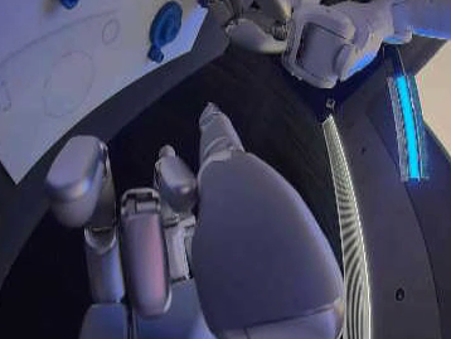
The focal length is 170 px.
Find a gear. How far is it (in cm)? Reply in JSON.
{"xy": [166, 24], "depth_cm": 20.0}
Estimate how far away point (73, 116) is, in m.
0.156
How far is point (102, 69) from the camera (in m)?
0.161
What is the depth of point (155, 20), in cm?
18.7
